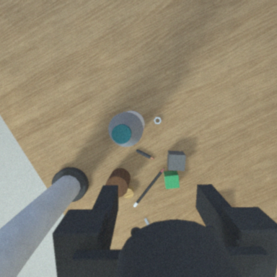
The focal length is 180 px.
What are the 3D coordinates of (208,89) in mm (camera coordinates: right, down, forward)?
(166, -116, 407)

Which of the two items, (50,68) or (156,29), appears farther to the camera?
(50,68)

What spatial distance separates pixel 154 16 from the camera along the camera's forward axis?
387 mm

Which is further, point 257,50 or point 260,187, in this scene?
point 260,187

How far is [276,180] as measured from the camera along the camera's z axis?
0.437 metres

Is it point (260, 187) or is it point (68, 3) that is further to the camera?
point (260, 187)

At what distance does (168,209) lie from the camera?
1.542ft

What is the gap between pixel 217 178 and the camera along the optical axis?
44.5 centimetres

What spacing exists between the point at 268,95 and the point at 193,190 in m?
0.291

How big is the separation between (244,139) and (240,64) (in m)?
0.177

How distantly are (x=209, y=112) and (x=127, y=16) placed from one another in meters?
0.285

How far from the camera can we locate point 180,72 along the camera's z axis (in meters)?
0.405

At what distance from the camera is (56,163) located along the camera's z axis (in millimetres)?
466

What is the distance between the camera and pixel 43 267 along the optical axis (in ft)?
5.131

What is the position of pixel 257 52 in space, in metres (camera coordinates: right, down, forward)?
(0.270, -0.195, 0.386)

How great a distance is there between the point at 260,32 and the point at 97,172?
50.2 cm

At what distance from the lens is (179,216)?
47.2cm
